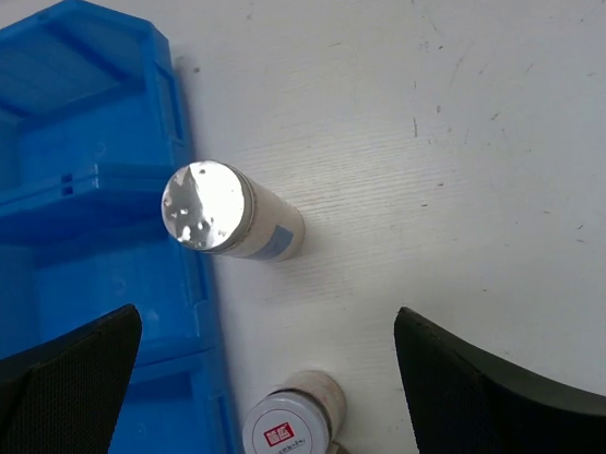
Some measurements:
The along-axis distance from the fingertips to the blue bin at pixel (61, 133) works out to 33.6 cm.
The Euclidean distance from the gripper fingertips to the jar lid at pixel (285, 431) is 18.0 cm.
The left-right offset of the blue bin at pixel (61, 133) with respect to the end effector is 24.7 cm to the left.
